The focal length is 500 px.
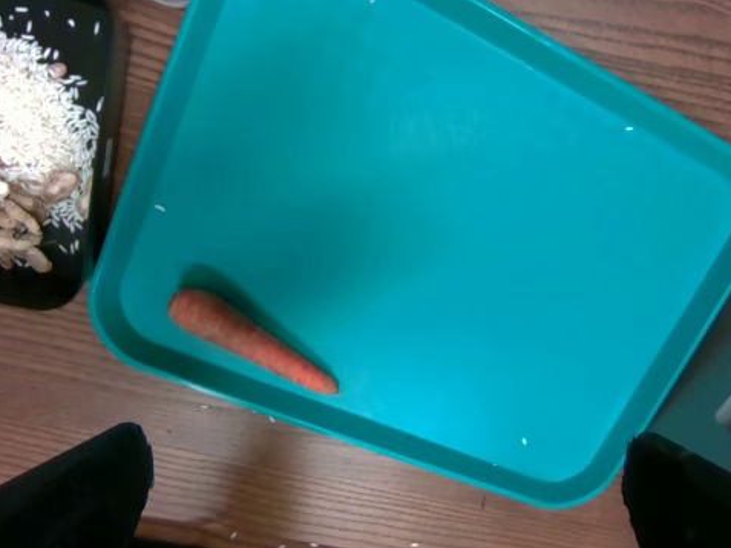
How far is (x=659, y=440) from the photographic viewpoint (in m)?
0.084

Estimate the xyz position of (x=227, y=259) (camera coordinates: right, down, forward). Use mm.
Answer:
(-91, -10, 334)

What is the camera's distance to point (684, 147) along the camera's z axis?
0.336m

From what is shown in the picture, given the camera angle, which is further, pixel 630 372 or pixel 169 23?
pixel 630 372

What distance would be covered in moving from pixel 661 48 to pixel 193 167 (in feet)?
1.031

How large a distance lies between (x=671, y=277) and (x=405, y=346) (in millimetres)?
208

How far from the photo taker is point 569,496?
0.393m

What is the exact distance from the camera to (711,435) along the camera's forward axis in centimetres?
34.6

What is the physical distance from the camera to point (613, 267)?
356 mm

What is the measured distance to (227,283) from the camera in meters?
0.338

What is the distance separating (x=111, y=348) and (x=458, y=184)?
9.89 inches

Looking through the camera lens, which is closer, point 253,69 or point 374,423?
point 253,69

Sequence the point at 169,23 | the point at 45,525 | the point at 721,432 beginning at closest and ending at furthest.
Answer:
the point at 45,525, the point at 169,23, the point at 721,432

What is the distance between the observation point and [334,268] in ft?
1.118

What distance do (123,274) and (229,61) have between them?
151 mm

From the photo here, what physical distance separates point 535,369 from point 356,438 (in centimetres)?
14.5

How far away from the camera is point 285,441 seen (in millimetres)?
376

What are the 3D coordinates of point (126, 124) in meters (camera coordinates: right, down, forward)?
(-0.147, -0.092, 0.312)

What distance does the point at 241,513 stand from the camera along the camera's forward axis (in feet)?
1.278

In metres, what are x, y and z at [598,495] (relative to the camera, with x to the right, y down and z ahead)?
(0.198, 0.188, 0.411)

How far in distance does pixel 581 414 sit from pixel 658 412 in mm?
63

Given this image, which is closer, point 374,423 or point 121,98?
point 121,98

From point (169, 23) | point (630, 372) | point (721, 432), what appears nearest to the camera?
point (169, 23)
